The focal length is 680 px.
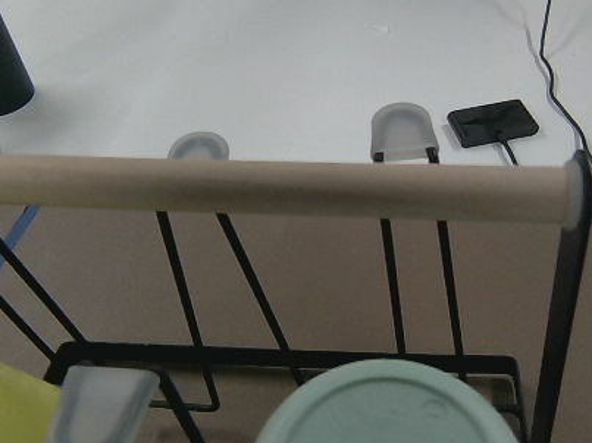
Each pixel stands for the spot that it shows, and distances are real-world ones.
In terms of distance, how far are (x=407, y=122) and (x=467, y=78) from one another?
0.528 m

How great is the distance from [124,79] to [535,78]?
1.479 ft

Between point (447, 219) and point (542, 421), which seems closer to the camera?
point (447, 219)

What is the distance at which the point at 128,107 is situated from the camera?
740 millimetres

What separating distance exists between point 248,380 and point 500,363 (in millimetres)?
123

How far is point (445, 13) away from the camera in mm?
812

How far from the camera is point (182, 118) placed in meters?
0.713

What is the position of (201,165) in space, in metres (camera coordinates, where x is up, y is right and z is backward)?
(0.014, -0.024, -0.177)

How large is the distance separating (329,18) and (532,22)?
0.242 metres

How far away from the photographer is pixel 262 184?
171mm

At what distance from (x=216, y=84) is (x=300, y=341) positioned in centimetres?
46.0

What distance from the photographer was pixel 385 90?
0.707m

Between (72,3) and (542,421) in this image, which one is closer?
(542,421)

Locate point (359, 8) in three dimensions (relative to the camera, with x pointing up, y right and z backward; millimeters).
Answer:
(267, 79, -848)

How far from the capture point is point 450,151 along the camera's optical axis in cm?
61.7

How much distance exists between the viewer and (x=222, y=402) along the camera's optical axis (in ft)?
1.098

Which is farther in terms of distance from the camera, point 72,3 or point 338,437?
point 72,3

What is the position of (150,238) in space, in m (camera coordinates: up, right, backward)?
(-0.010, -0.089, -0.428)

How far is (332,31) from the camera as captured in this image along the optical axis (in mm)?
811

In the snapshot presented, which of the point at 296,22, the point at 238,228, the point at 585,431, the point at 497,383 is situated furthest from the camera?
the point at 296,22

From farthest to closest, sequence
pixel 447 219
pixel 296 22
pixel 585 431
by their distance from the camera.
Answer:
pixel 296 22
pixel 585 431
pixel 447 219

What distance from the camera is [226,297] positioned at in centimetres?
38.4

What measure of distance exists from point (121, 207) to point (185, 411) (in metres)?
0.055
